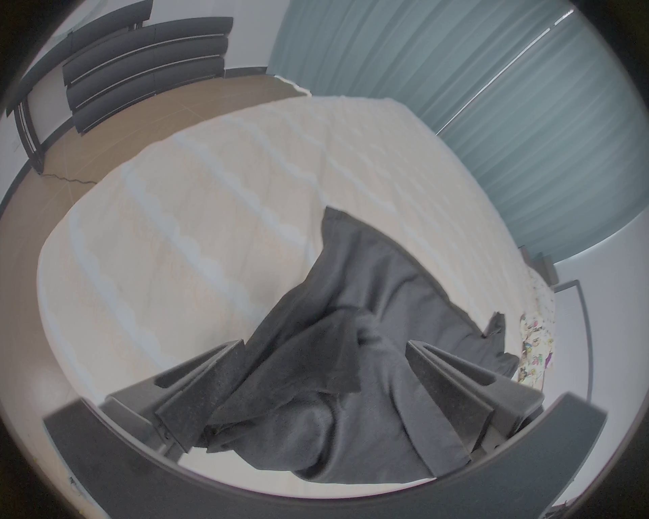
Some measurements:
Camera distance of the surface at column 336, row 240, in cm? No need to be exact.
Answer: 18 centimeters.
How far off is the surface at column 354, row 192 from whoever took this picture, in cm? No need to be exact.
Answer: 23 centimeters.
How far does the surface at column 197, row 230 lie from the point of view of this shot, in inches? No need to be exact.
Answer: 5 inches.
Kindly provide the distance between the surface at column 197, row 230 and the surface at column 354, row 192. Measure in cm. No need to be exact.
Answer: 20 centimeters.
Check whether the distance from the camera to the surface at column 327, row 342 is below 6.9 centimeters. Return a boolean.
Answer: False
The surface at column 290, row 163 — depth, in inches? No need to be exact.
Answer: 8 inches.
